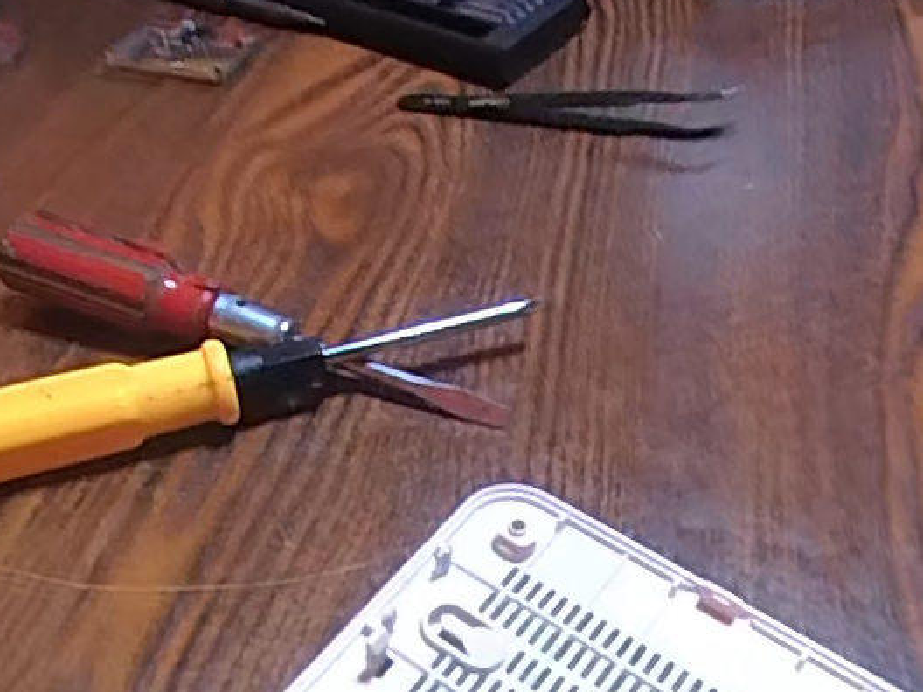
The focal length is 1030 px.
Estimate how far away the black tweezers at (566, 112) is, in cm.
35.3
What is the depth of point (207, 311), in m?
0.25
